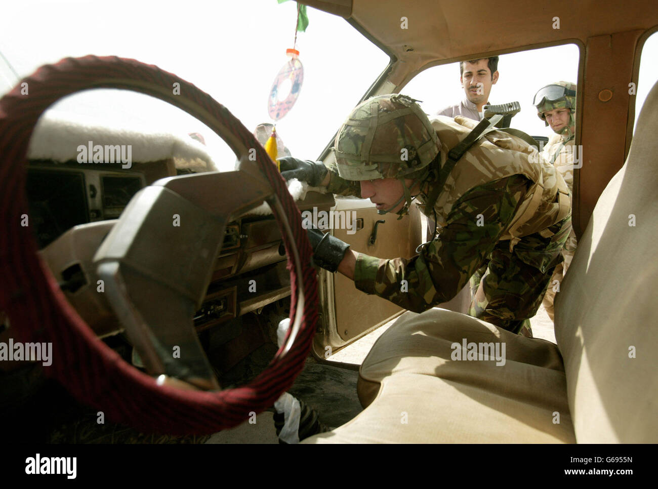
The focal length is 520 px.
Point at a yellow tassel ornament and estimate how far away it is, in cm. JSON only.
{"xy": [272, 148], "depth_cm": 109.3}
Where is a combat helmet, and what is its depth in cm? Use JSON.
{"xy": [386, 142], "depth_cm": 131.1}
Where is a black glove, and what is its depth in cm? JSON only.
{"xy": [303, 170], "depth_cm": 147.1}
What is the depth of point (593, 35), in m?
1.37
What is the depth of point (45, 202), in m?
0.85
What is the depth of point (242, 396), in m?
0.68
